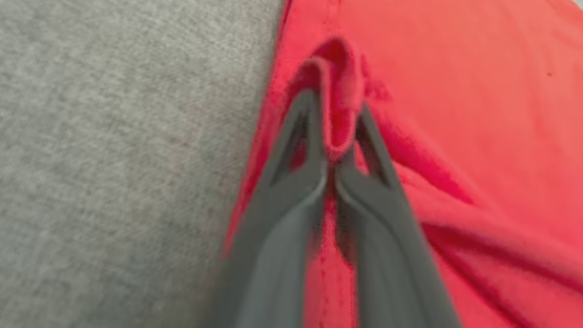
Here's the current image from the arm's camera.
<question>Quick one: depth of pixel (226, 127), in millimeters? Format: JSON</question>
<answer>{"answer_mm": 111}</answer>
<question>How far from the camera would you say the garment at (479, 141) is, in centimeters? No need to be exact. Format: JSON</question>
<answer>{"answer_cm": 17}</answer>
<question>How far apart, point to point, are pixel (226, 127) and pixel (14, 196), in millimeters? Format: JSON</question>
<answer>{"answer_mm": 42}</answer>
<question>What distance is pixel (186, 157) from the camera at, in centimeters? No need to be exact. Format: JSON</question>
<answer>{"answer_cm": 10}</answer>
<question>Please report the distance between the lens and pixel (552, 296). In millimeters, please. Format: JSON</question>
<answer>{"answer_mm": 157}</answer>
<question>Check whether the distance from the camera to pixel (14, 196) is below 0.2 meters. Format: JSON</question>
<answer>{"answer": true}</answer>
